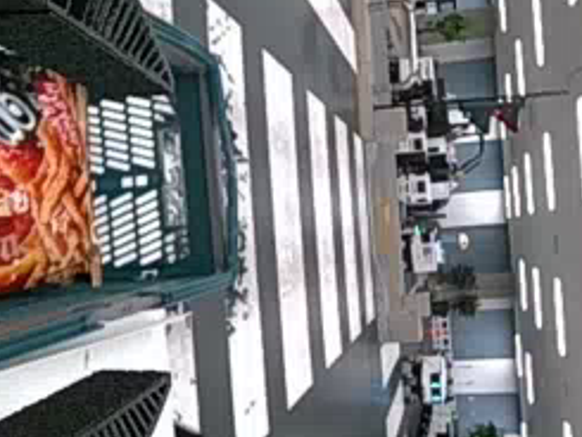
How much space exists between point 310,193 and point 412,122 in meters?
5.531

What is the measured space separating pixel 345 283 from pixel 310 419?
1596 millimetres

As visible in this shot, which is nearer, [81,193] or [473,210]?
[81,193]

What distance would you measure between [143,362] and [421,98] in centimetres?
852.1

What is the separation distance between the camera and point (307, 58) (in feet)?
13.951

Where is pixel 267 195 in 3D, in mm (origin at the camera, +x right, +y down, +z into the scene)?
(-130, -134, 3142)

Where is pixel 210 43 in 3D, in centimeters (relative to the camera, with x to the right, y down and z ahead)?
(-37.6, -84.0, 257.2)

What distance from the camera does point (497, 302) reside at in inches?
495.02

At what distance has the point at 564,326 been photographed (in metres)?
7.399

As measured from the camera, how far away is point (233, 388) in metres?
2.505

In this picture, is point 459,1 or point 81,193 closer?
point 81,193

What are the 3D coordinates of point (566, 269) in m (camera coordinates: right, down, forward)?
(4.063, 0.752, 7.108)

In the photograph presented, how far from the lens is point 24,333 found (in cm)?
25.3

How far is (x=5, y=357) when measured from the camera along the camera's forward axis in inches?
9.24

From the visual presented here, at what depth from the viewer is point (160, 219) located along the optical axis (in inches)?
19.21

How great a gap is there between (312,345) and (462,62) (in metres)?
11.248

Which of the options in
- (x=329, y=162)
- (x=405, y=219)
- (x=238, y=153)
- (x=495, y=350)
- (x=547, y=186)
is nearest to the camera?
(x=238, y=153)

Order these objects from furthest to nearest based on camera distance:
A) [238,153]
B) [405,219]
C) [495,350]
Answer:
[495,350] > [405,219] > [238,153]

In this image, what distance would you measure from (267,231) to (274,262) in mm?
207

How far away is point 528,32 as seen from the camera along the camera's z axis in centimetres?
881.9

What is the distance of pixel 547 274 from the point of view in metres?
8.498

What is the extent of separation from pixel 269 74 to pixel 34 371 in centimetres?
305.2
